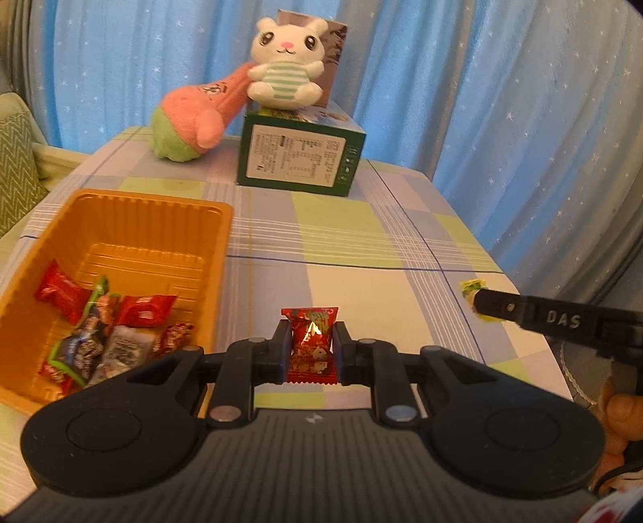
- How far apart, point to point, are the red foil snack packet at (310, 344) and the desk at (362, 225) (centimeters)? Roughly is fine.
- 37 centimeters
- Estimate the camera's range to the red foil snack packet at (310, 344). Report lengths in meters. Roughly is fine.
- 0.14 meters
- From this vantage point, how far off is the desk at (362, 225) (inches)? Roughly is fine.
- 19 inches
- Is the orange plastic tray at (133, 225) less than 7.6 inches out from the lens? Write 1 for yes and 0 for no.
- 0
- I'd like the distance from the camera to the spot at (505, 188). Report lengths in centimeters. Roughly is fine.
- 76 centimeters
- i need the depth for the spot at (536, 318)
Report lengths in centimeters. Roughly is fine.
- 13 centimeters
